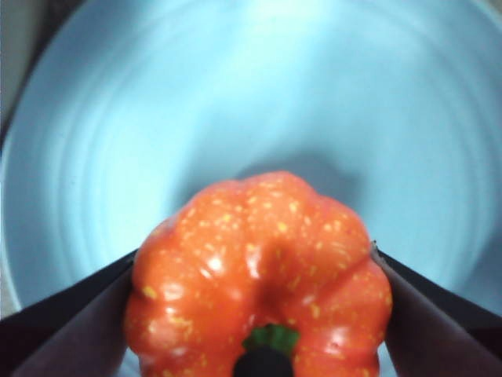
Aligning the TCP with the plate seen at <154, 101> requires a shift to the left.
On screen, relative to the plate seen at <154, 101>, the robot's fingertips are lower.
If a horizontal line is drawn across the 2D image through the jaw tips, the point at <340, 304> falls below it.
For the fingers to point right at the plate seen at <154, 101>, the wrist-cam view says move up.
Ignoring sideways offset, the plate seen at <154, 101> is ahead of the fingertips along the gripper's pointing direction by 0.04 metres.
